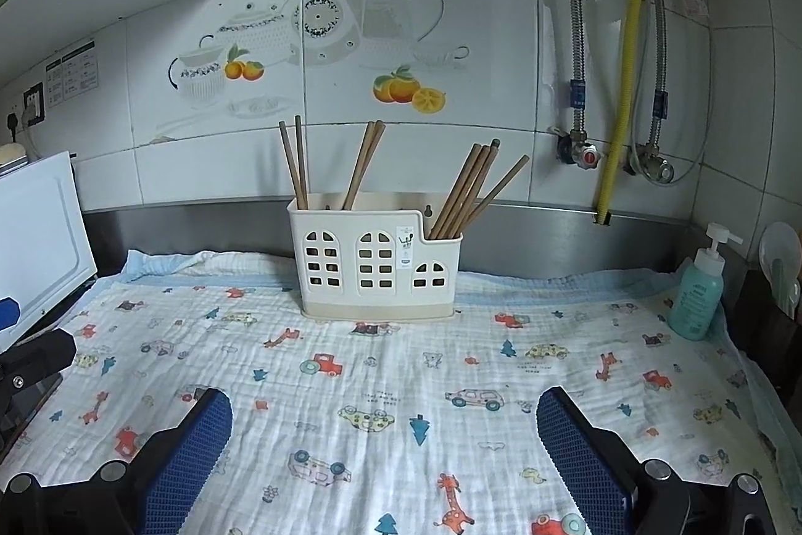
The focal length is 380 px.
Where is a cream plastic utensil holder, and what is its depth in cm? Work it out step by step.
Position in the image: (367, 265)
Edge pixels: (296, 259), (458, 255)
Size in pixels = √((458 − 296)² + (259 − 255)²) = 162 px
Physical size ≈ 18.7 cm
Distance from the camera = focal length × physical size / size in pixels = 380 × 18.7 / 162 = 43.9 cm
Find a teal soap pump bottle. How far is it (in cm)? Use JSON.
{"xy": [699, 292], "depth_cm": 37.3}
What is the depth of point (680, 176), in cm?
46.7
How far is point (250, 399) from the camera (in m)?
0.345
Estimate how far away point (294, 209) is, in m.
0.431
